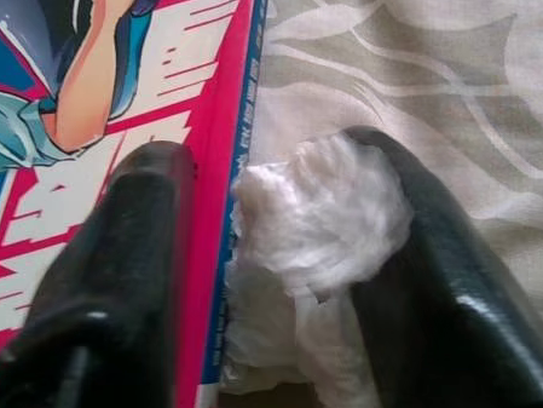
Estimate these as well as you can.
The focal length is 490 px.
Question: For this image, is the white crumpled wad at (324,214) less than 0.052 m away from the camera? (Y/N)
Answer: N

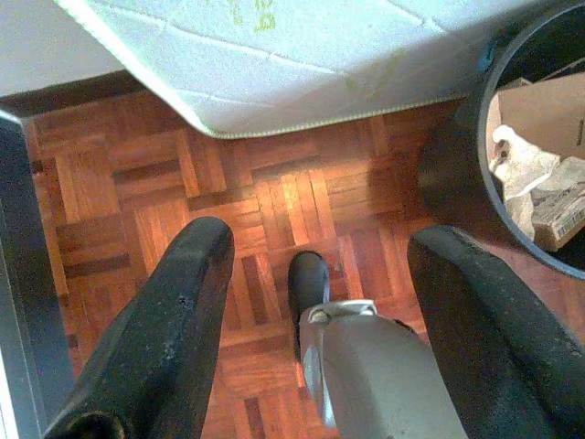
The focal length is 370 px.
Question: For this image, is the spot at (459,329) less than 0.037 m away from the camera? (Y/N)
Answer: N

